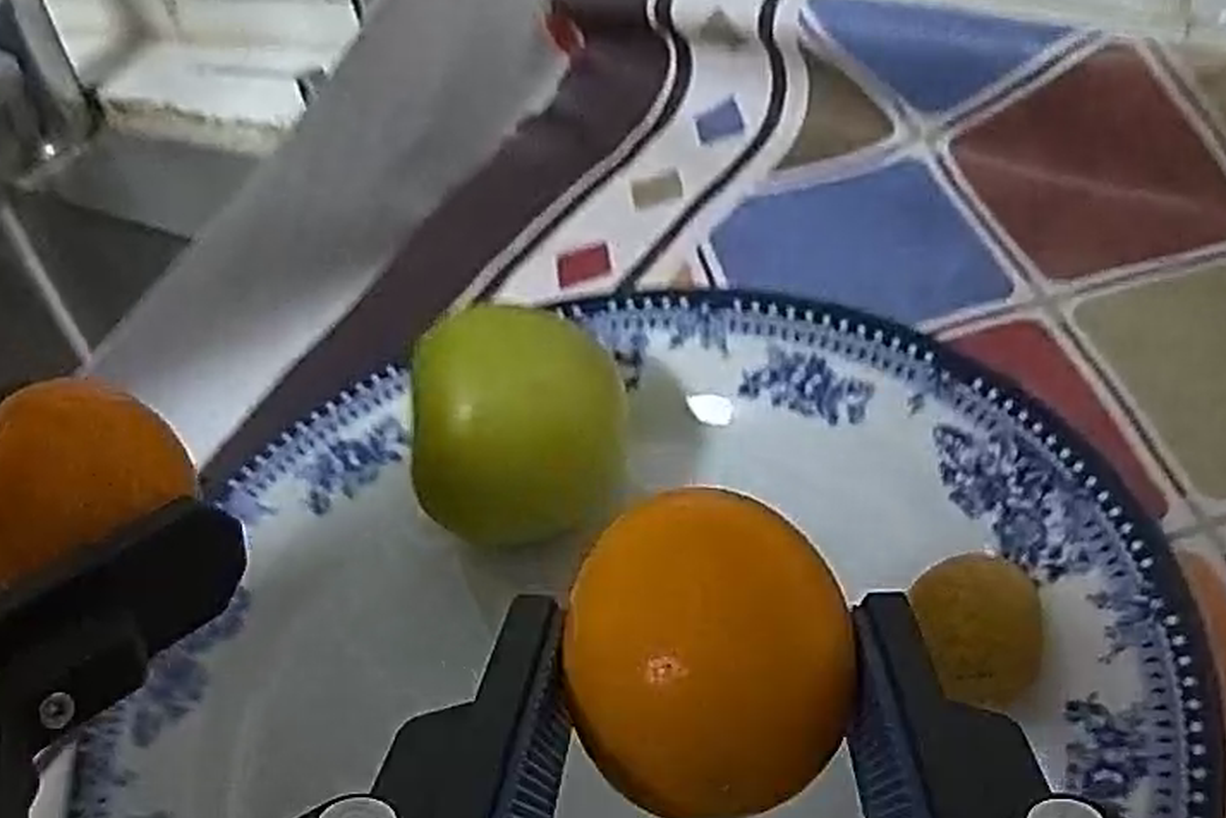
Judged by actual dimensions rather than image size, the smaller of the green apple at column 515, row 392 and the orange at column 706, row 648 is the orange.
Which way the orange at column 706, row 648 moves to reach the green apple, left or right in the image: left.
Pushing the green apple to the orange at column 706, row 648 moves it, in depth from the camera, closer
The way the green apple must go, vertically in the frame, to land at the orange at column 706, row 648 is down.
